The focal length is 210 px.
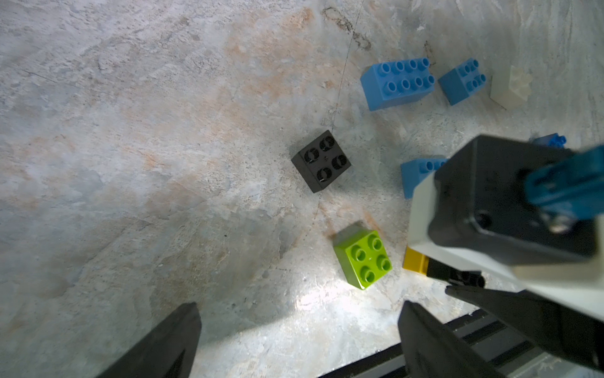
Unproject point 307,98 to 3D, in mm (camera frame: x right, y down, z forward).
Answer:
(8, -75, 182)

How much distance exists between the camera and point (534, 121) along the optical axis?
0.28 m

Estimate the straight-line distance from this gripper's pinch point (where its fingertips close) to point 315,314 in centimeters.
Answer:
7.7

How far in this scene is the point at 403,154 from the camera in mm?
206

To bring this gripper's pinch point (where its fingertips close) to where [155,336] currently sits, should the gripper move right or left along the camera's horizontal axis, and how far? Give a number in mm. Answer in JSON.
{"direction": "left", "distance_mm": 49}

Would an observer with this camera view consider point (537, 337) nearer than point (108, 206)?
Yes

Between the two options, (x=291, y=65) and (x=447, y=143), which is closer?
(x=291, y=65)

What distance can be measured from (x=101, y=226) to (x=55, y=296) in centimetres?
4.1

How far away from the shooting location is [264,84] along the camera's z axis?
172 mm

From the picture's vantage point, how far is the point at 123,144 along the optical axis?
138 millimetres

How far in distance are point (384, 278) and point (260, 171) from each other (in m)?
0.14

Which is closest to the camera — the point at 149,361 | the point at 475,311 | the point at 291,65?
the point at 149,361

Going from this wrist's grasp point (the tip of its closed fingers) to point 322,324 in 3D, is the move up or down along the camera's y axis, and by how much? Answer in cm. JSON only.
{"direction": "down", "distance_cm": 4.4}

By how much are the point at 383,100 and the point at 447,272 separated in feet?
0.48

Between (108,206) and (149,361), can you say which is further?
(108,206)

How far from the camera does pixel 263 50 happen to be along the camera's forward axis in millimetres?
175

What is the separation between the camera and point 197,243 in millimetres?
144

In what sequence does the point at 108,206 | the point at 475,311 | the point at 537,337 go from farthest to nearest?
the point at 475,311 → the point at 108,206 → the point at 537,337

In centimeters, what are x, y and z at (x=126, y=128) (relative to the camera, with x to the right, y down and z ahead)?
(-11.3, -3.9, 14.0)

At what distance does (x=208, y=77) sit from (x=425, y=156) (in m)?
0.21

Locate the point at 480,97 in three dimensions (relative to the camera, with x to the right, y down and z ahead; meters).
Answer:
(0.218, -0.107, 0.252)

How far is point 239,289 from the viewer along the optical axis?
148mm

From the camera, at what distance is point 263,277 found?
15.4 centimetres

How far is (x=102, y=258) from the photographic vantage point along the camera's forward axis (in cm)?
12.7

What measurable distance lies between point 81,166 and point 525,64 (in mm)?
497

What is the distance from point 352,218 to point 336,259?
3.5cm

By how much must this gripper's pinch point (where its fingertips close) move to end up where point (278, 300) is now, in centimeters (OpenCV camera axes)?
(-1.5, 2.3, 6.0)
